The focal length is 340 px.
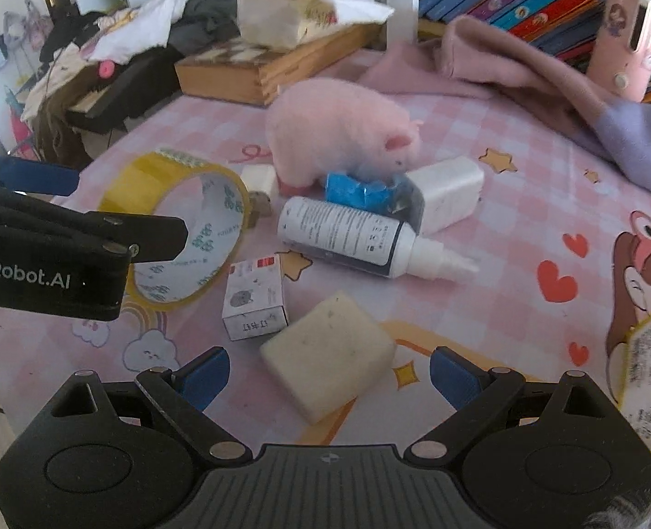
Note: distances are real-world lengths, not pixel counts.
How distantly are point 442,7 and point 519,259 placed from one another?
42.0cm

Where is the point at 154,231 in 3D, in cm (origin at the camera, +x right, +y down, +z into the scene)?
(-6.8, -1.3, 12.4)

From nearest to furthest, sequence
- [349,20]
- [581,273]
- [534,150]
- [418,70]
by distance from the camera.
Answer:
[581,273] → [349,20] → [534,150] → [418,70]

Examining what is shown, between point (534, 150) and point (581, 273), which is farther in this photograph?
point (534, 150)

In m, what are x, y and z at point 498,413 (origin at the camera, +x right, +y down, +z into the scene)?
(0.039, 0.033, 0.065)

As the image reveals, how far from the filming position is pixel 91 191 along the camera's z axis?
284mm

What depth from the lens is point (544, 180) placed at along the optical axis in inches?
9.71

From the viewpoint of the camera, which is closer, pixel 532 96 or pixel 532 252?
pixel 532 252

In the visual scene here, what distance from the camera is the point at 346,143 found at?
210 mm

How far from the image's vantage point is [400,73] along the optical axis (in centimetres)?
31.4

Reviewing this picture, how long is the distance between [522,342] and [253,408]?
0.503 feet

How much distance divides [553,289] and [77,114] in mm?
667

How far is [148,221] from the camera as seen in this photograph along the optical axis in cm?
12.0

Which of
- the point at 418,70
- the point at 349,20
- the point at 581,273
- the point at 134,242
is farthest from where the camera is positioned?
the point at 418,70

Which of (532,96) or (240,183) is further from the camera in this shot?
(532,96)

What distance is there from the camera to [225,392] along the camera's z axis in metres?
0.168

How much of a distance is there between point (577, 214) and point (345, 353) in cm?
22.5

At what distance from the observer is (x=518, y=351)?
6.62 inches

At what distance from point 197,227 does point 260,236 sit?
46 mm

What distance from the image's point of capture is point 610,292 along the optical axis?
18.1 centimetres

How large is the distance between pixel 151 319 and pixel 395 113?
20.7 centimetres

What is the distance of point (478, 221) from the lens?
0.224m

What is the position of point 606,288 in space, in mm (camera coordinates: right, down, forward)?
(200, 16, 183)
